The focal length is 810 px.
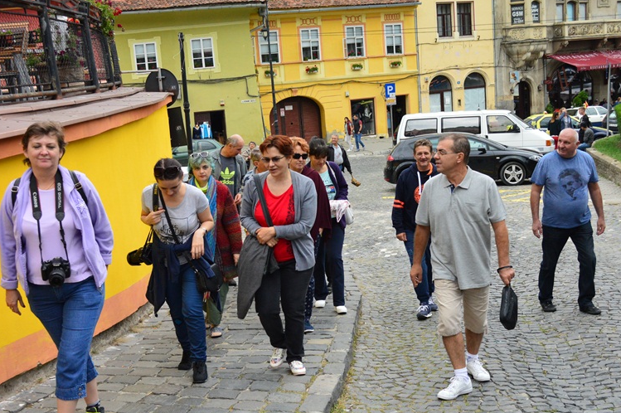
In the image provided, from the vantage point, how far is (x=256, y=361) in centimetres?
643

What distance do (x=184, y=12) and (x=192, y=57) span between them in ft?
7.46

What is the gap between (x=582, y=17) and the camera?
47.4 m

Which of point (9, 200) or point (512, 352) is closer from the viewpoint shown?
point (9, 200)

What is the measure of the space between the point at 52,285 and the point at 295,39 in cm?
3902

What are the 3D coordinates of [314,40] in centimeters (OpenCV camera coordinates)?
(22, -876, 4270)

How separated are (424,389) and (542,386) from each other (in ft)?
2.83

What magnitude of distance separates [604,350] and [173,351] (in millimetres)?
3542

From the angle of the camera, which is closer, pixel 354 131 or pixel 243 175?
pixel 243 175

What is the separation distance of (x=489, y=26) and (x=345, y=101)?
9593 millimetres

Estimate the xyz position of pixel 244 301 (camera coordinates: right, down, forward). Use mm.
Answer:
(-475, 680, 5757)

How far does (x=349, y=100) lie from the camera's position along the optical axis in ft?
142

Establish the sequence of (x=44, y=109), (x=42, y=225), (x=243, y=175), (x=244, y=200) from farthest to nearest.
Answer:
(x=243, y=175)
(x=44, y=109)
(x=244, y=200)
(x=42, y=225)

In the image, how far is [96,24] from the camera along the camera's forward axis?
10.4m

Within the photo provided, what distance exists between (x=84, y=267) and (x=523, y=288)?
19.7 ft

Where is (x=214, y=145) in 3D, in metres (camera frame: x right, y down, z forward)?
(-3.29, -2.08, 27.56)

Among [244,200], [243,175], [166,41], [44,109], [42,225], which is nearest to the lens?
[42,225]

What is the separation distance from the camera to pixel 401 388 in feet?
20.2

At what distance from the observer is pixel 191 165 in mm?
7129

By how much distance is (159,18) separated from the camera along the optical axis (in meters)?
39.7

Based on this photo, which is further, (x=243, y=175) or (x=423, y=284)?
(x=243, y=175)

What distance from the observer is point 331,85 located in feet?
141

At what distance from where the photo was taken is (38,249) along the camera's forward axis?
170 inches
